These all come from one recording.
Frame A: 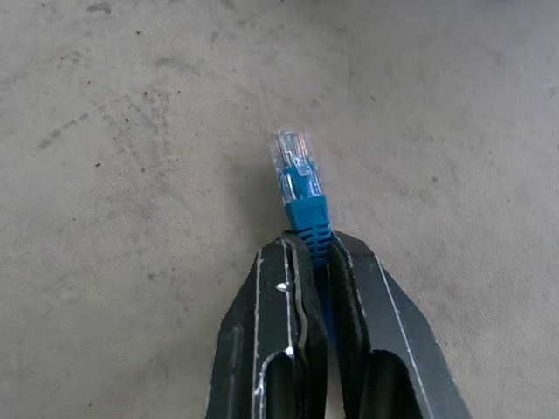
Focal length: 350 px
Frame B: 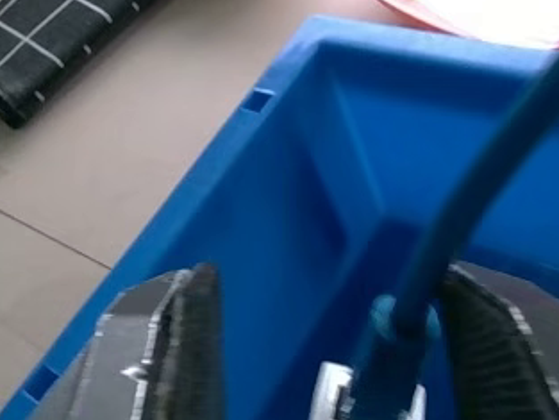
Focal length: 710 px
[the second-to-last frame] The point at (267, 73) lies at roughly 116 mm from the camera.
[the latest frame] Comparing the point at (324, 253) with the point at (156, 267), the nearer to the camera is the point at (156, 267).
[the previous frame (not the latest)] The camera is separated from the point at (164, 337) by 94 mm.
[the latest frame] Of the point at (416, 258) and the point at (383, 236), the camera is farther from the point at (383, 236).
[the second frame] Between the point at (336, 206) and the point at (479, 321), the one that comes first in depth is the point at (479, 321).
